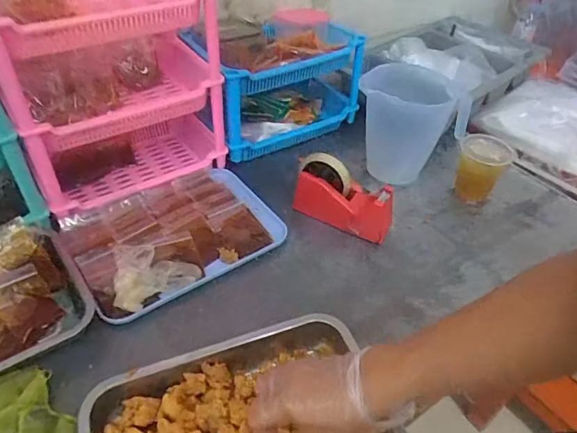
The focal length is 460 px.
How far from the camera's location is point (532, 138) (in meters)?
0.96

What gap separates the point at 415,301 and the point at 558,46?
940 millimetres

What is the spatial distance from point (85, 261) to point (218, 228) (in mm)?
197

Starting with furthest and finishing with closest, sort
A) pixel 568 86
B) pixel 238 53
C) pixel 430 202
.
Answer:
pixel 568 86 → pixel 430 202 → pixel 238 53

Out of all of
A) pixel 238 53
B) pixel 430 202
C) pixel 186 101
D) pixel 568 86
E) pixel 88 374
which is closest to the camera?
pixel 88 374

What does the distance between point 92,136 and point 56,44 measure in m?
0.14

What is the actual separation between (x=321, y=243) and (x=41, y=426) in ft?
1.45

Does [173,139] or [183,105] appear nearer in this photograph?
[183,105]

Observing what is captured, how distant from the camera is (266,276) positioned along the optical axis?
0.67 metres

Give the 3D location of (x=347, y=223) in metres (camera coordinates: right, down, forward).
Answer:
(0.096, 0.012, 0.747)

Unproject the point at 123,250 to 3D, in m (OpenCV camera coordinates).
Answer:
(-0.236, 0.048, 0.659)

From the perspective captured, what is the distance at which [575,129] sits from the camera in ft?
3.27

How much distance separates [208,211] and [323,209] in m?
0.19

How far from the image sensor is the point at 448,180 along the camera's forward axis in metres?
0.88

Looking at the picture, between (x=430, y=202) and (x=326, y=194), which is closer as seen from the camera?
(x=326, y=194)

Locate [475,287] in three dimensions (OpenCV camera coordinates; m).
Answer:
(0.278, 0.106, 0.686)

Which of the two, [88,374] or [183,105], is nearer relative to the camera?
[88,374]

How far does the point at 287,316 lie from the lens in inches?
24.58

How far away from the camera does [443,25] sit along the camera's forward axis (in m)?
1.21

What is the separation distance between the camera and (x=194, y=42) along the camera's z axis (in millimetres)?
816

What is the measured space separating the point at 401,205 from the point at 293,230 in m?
0.22

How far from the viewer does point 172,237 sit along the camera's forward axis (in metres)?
0.70

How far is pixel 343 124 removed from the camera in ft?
3.11
